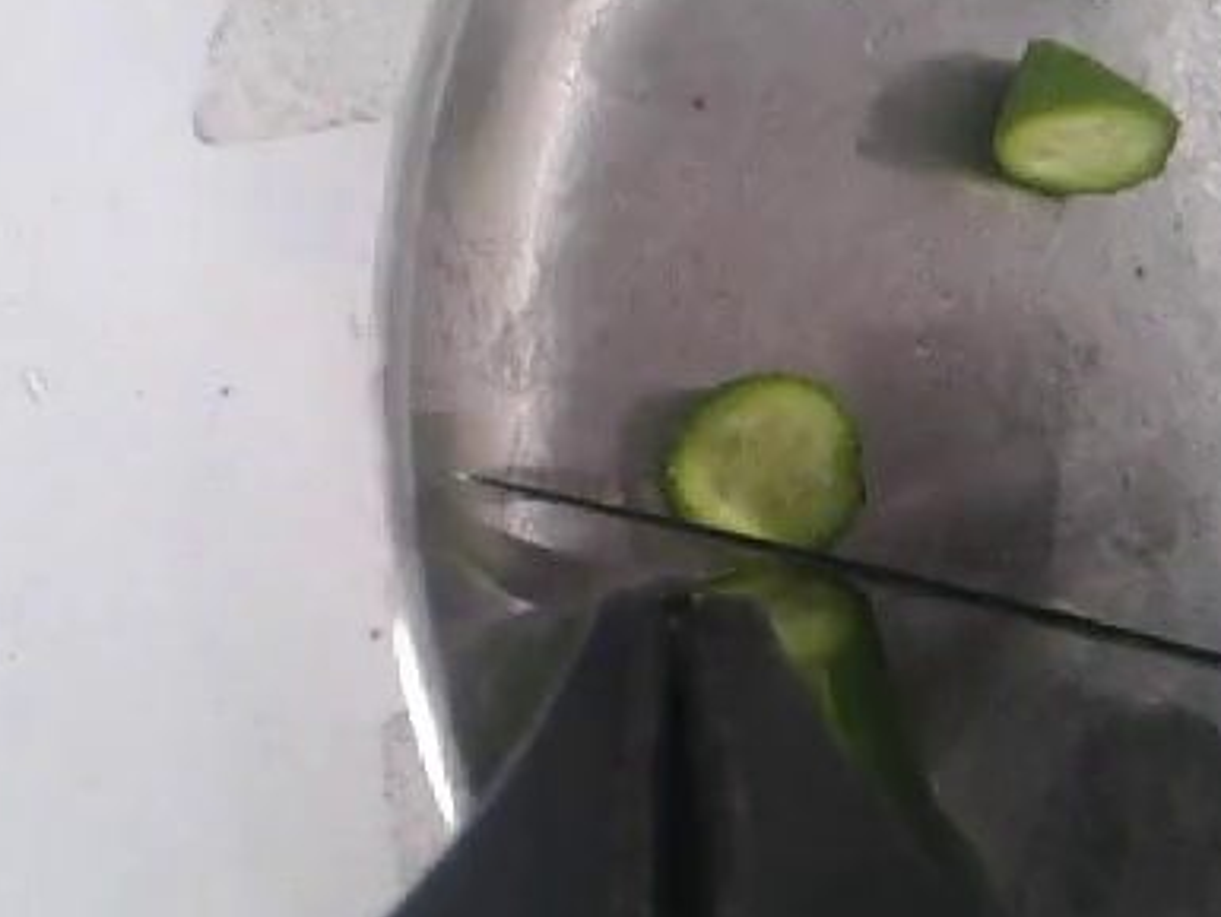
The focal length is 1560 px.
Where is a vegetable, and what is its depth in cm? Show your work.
Location: (1079, 128)
Endpoints: (1007, 99), (1163, 168)
Size in the image = √((1163 − 1007)² + (168 − 99)²) = 171 px
Actual size ≈ 2.2 cm
Depth = focal length × actual size ÷ size in the image = 1560 × 2.2 ÷ 171 = 20.1 cm
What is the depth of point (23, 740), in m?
0.164
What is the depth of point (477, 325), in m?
0.182
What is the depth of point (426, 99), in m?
0.182
